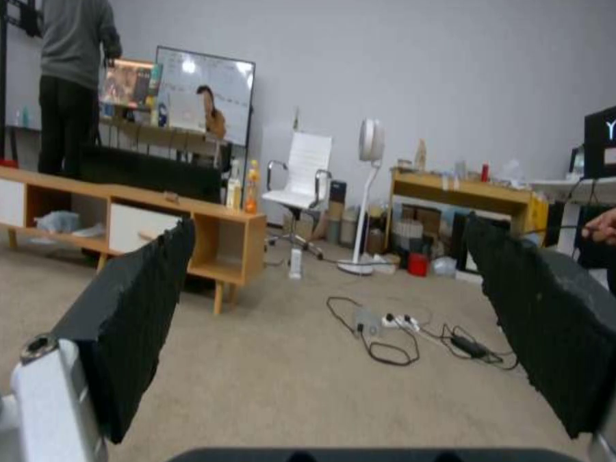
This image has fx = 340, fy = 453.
So which is further, the spot at <107, 71> or the spot at <458, 305>? Tell me briefly. It's the spot at <107, 71>.
Please tell me the depth of the spot at <186, 135> as seen from the camera. Tell me briefly. 3.01 m or so.
For this image, is the spot at <557, 59> less than 2.9 m away from the camera? Reply YES or NO. NO
What's the camera depth reading for the spot at <293, 406>? Tell me briefly. The spot at <293, 406> sits about 1.09 m away.
Determine the distance from the spot at <186, 135> to the spot at <107, 71>. Tell me briefly. Roughly 0.91 m in a straight line.
